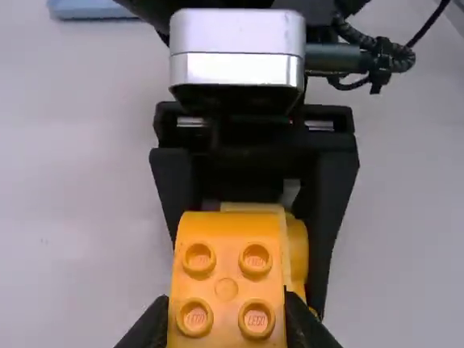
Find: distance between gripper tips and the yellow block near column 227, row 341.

0.014 metres.

